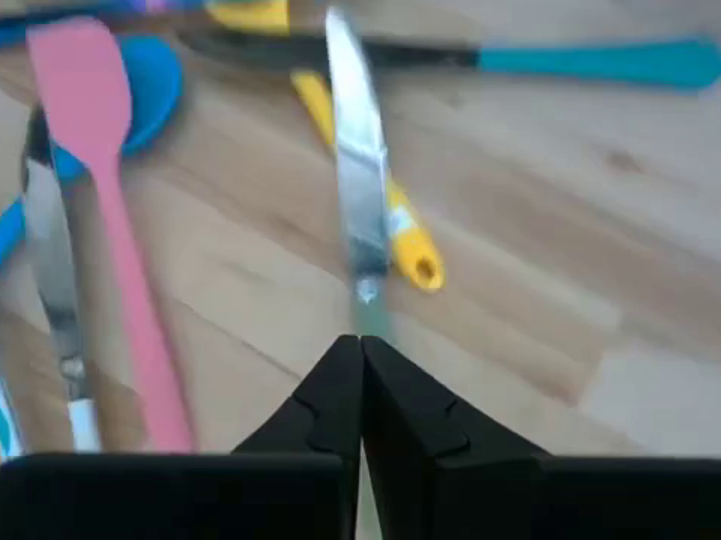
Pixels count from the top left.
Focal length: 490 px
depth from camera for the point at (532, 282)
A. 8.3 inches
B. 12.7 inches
A
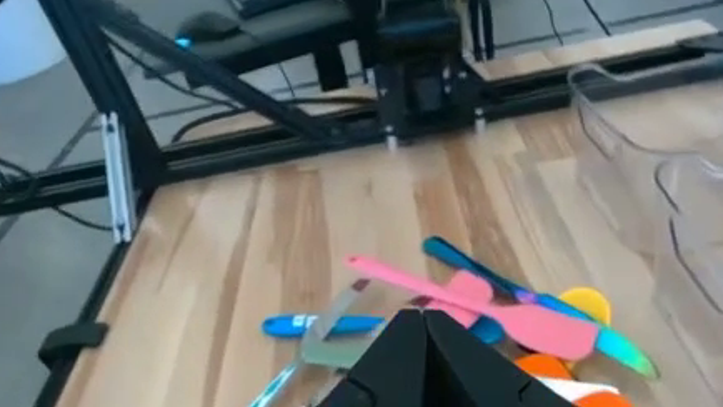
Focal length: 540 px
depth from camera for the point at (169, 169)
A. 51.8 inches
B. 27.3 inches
B
